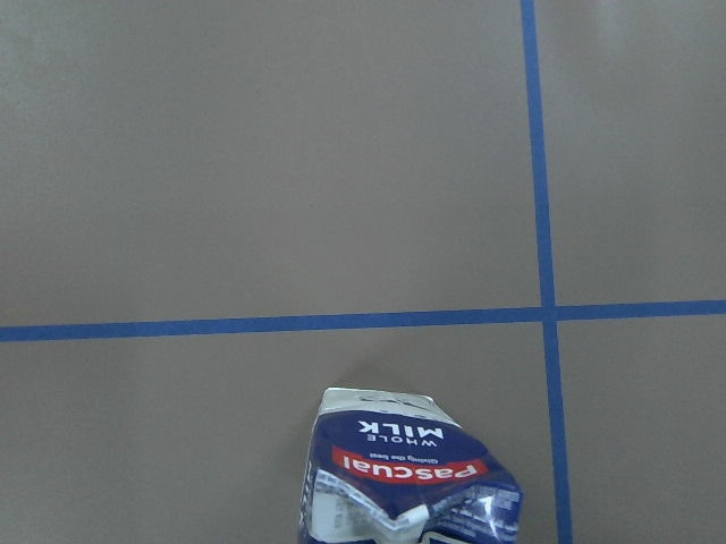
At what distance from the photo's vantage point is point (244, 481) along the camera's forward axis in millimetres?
353

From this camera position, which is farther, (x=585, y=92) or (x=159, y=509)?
(x=585, y=92)

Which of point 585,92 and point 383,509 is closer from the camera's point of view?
point 383,509

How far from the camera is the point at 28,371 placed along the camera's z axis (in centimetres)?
35.4

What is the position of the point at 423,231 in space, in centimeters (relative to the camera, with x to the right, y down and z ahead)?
(4.2, -3.1, 37.1)

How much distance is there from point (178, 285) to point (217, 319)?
1.39 inches

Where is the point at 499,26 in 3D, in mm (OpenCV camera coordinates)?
(99, -182, 385)

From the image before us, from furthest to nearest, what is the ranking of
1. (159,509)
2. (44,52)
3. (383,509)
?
(44,52), (159,509), (383,509)

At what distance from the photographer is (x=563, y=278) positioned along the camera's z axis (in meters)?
0.37

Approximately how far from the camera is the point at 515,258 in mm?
371

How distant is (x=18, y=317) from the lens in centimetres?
35.6

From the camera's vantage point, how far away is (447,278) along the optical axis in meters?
0.37

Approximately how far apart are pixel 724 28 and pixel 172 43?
40.6 centimetres

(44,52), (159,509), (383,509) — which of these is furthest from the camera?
(44,52)

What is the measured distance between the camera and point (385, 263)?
14.48 inches

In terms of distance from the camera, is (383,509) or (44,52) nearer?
(383,509)

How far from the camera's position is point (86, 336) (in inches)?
14.05

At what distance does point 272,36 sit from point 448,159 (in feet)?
0.51

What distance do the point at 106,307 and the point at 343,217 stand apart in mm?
173

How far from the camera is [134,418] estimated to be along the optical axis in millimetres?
353

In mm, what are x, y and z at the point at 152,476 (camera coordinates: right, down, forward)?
(-140, 134, 351)

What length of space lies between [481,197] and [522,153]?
44 millimetres

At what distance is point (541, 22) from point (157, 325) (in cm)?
35.0
